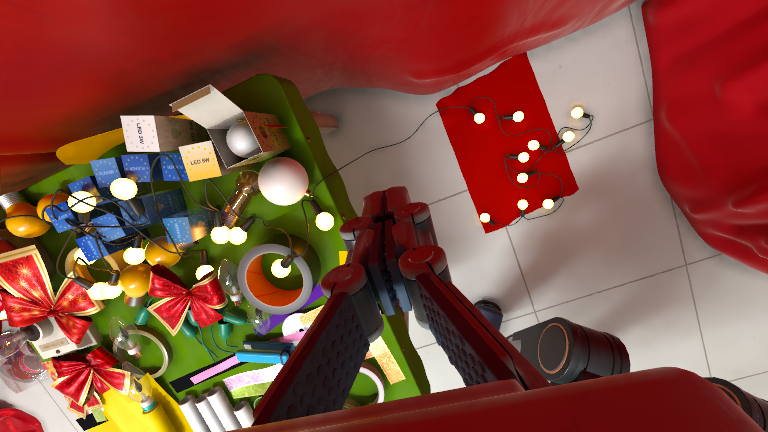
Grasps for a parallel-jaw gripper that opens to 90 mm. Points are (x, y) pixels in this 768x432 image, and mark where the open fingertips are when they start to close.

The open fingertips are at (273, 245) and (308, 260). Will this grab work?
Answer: Yes

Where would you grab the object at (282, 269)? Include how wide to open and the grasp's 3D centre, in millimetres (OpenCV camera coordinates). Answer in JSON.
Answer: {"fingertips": [[275, 250], [302, 261]], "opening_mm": 39, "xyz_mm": [-129, 54, 450]}

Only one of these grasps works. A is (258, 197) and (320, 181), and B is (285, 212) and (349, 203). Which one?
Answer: A

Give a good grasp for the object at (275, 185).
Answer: [[272, 207], [311, 163]]

